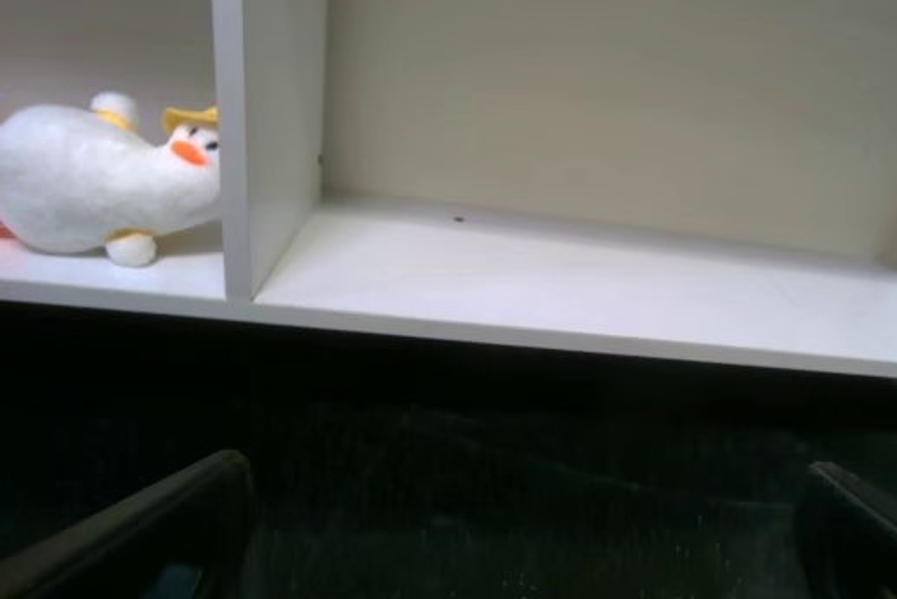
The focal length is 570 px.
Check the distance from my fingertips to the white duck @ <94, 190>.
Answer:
I'd put it at 30.6cm.
